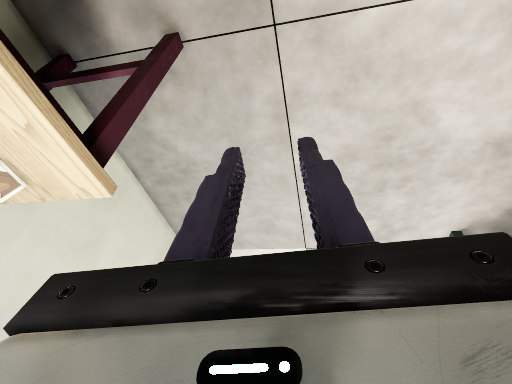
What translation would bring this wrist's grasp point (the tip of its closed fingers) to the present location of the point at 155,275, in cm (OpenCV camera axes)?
(-3.8, 4.8, -12.7)

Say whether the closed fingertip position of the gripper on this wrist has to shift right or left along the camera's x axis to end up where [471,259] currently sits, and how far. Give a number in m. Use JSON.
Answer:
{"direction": "right", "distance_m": 0.040}

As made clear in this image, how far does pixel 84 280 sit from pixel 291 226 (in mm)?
1989

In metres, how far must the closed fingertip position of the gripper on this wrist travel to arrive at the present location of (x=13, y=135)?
0.59

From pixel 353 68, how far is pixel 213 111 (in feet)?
2.15

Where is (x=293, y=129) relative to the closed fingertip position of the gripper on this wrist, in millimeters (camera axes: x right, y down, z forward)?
(176, -286, 1221)

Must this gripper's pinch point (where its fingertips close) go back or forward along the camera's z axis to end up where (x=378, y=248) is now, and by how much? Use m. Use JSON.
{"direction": "back", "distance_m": 0.132}

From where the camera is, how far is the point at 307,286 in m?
0.07

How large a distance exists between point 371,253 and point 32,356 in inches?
3.20

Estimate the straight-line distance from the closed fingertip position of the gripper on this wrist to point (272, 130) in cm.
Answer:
127.2

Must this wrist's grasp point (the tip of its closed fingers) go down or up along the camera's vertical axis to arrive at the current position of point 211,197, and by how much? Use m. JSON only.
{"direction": "down", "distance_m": 0.027}

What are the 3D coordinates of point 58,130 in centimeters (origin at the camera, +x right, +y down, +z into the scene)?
(-36.8, -11.5, 53.6)

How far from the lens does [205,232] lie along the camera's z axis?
11.4 cm

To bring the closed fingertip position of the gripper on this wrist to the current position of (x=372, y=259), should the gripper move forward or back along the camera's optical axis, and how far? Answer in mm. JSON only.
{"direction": "back", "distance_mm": 135}

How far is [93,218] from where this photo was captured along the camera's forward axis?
1.46 meters

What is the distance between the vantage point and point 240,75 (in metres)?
1.25

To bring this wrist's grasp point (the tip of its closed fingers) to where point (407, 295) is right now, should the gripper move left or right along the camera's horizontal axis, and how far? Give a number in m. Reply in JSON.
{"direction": "right", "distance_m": 0.022}

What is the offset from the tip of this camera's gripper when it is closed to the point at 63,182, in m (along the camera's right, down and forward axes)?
(-0.440, 0.003, 0.433)

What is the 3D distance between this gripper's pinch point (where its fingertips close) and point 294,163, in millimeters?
1481

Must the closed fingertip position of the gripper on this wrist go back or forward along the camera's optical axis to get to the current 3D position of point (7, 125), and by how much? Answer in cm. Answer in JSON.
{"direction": "forward", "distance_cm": 32.4}
